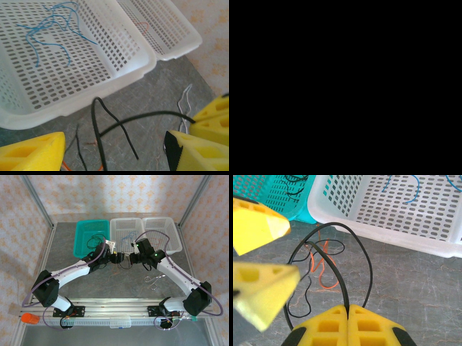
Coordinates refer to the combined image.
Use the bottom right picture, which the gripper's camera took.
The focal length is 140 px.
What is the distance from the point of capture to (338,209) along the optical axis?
0.845ft

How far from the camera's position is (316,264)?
0.999ft

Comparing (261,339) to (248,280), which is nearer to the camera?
(248,280)

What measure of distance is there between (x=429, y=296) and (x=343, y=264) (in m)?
0.167

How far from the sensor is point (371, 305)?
26.0 centimetres

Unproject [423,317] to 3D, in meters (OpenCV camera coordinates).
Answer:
(0.126, 0.098, 0.234)

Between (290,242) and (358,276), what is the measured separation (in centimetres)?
18.5

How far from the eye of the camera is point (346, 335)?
2.30 inches

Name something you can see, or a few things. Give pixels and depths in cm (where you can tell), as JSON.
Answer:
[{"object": "table", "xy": [419, 281], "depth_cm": 24.6}, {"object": "black cable", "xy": [368, 260]}]

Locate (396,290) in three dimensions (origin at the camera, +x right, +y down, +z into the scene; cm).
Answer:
(8.7, 5.7, 25.3)

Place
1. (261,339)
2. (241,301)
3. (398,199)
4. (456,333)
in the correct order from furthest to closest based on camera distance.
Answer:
1. (261,339)
2. (398,199)
3. (456,333)
4. (241,301)

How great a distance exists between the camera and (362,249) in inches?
11.12

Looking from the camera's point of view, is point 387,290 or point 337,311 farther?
point 387,290

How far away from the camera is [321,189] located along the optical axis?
0.711 ft

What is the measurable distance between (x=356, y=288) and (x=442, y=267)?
156 millimetres

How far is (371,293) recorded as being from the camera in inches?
10.39

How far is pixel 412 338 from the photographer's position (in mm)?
233

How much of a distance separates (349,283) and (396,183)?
0.223 m
